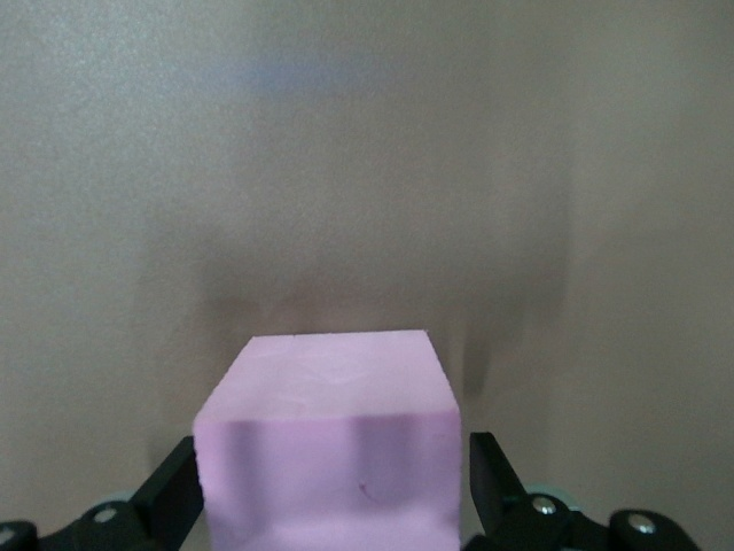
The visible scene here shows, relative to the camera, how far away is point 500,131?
0.164 metres

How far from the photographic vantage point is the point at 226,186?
14.9 cm

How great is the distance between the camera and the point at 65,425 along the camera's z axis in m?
0.154

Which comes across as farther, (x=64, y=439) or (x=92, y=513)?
(x=64, y=439)

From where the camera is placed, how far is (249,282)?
0.157 metres

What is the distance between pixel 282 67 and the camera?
14.4 centimetres

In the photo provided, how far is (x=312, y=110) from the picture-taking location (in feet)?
0.489

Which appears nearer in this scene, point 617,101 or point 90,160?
point 90,160

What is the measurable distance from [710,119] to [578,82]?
0.064m

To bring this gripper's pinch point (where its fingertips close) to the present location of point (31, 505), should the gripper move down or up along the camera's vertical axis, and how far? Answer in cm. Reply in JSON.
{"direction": "down", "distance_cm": 2.2}

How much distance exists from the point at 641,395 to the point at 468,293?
0.100m

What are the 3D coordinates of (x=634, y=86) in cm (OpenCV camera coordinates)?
(10.3, -7.4, 17.0)

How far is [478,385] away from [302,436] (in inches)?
3.80

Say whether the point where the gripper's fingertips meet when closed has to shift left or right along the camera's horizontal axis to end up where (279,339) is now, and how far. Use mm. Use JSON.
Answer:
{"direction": "left", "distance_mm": 21}

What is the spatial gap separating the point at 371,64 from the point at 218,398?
0.381 ft

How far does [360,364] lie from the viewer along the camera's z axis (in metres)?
0.136

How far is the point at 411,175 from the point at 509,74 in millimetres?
51

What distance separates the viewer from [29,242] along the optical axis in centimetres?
14.0

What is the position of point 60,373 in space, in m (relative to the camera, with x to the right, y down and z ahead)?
(-0.106, 0.033, 0.150)

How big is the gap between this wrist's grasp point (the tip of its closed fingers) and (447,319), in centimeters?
6.1

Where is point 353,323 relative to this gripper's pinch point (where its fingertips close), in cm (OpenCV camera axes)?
(0.5, -4.2, 0.4)

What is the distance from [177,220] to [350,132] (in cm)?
6.6

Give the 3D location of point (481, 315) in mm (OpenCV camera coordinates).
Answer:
(45, 15, 178)

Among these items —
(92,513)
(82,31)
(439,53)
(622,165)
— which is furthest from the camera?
(622,165)

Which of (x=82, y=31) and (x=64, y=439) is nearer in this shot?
(x=82, y=31)

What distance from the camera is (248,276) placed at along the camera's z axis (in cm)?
15.6

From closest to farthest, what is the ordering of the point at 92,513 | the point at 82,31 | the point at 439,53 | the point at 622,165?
1. the point at 92,513
2. the point at 82,31
3. the point at 439,53
4. the point at 622,165
